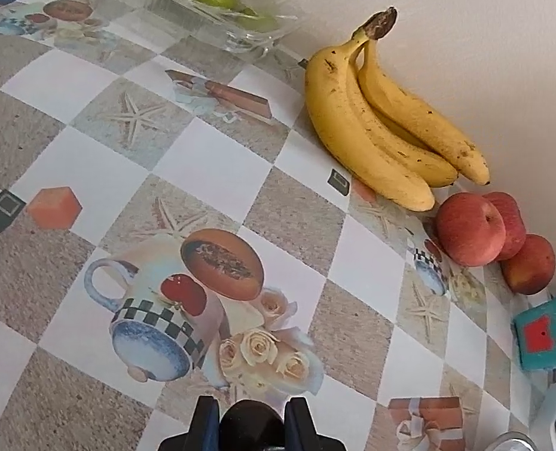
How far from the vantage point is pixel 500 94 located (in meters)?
0.348

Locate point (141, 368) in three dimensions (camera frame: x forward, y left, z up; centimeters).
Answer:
(16.1, 6.7, -6.9)

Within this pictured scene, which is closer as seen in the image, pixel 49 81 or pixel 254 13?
pixel 49 81

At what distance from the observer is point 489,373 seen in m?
0.298

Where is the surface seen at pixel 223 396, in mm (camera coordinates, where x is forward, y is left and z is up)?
(174, 28, -88)

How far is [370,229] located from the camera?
0.951ft

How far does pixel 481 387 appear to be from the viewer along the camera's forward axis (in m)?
0.282

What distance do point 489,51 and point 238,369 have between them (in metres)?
0.398

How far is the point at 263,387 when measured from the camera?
187 millimetres

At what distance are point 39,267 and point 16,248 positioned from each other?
1.8cm

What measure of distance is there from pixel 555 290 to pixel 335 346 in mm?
514

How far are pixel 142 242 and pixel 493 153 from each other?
16.18 inches

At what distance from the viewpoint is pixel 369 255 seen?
275 millimetres

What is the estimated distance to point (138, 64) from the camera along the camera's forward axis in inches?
10.35

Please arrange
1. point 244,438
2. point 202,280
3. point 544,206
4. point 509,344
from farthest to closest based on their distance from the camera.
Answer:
point 544,206 > point 509,344 > point 202,280 > point 244,438

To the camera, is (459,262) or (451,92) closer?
(459,262)

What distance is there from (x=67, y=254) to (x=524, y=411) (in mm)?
467

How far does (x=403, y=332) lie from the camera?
25.8cm

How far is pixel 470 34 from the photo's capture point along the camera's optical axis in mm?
317

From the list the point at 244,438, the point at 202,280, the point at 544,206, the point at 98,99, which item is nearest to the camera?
the point at 244,438

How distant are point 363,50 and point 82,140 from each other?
256 mm

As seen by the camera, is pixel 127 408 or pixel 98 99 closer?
pixel 127 408

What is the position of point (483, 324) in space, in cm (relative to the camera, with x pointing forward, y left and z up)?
(32.7, -21.4, -8.9)
